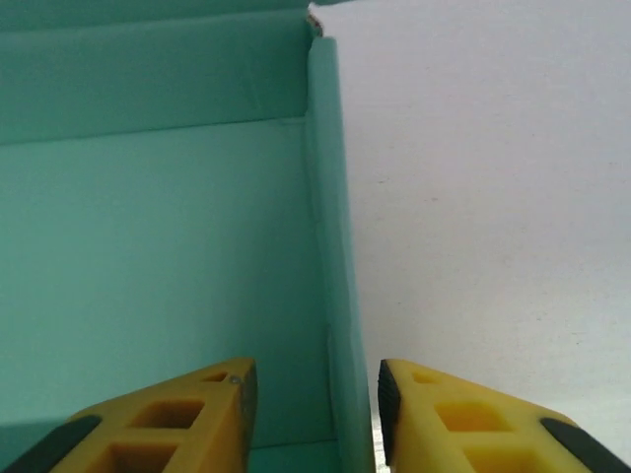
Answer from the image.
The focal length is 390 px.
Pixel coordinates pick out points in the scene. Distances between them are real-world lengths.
Q1. How far is point (x=382, y=47) from point (x=123, y=215)?
A1. 9.6 centimetres

Q2. Where along the depth axis is point (x=382, y=47), counting from the camera?
A2. 12.2 centimetres

Q3. depth of point (x=573, y=239)
A3. 12.1 centimetres

Q4. Camera-to-point (x=359, y=173) range?
A4. 12.0 centimetres

Q5. Taking depth into account, what's the distance between point (x=325, y=404) and point (x=573, y=239)?
A5. 9.3 centimetres

